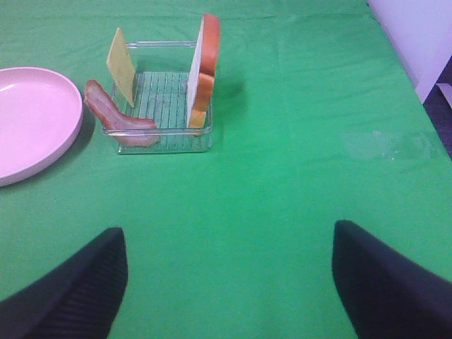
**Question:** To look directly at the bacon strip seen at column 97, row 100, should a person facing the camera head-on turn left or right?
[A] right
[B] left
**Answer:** A

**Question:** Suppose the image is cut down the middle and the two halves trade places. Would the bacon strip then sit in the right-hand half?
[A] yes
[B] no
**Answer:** A

